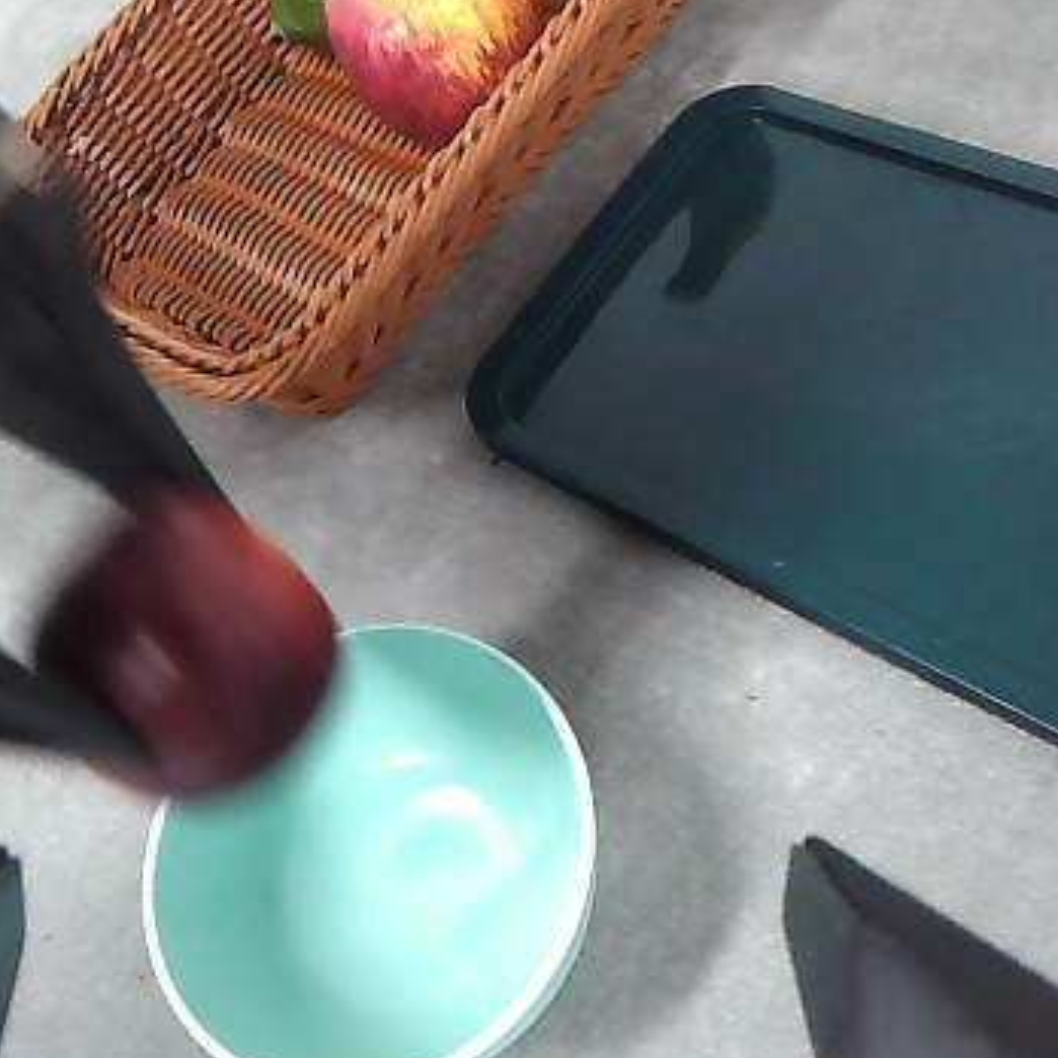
If you covered the left half of this photo with your hand, would most of the plum still be visible?
Options: yes | no
=> no
Which side of the photo is the plum not on, right or left?
Options: right | left
=> right
